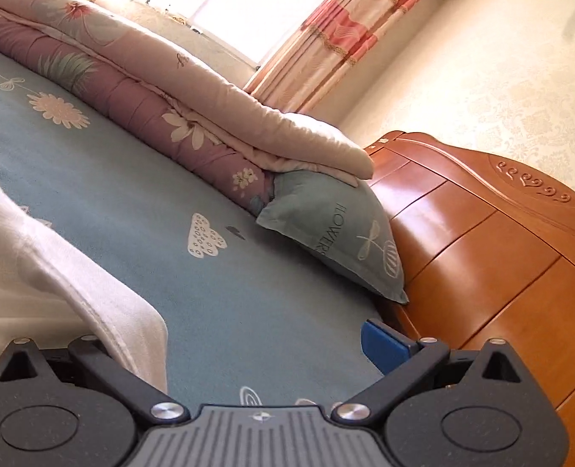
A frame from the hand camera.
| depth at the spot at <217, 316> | 0.36 meters |
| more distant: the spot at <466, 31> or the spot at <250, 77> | the spot at <250, 77> |
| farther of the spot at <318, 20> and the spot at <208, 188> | the spot at <318, 20> |
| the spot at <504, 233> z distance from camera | 0.69 meters |
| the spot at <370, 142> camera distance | 1.81 meters |
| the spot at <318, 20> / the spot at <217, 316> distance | 2.22 meters |
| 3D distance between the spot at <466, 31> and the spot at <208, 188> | 2.02 meters |
